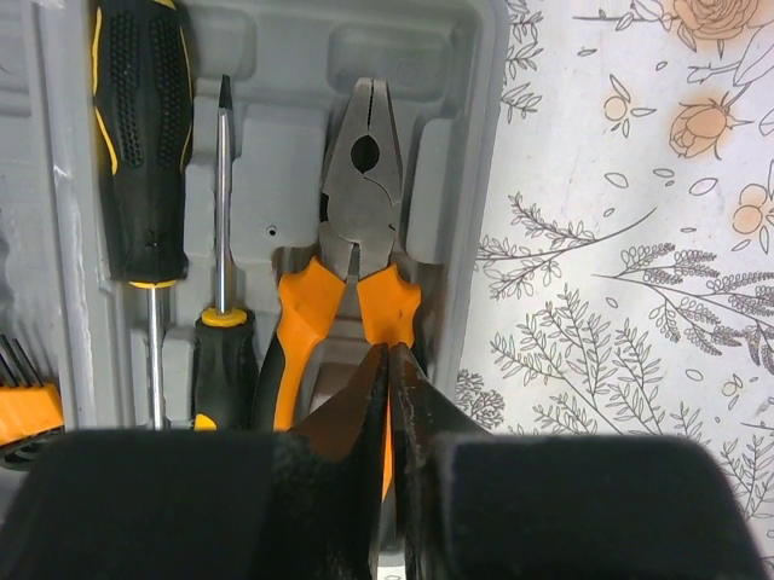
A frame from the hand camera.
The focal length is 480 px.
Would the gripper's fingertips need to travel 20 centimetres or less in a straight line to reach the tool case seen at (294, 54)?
Yes

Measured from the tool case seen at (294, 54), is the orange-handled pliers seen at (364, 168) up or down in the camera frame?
down

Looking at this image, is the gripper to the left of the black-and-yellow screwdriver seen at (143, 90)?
No

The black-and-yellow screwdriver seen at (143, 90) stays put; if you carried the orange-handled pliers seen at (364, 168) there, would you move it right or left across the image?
left

